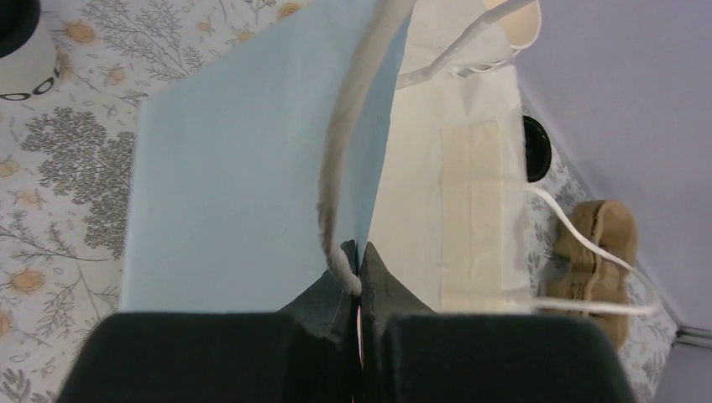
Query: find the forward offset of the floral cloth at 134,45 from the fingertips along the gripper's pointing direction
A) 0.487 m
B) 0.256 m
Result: B
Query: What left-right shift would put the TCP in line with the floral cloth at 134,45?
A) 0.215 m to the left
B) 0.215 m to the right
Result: A
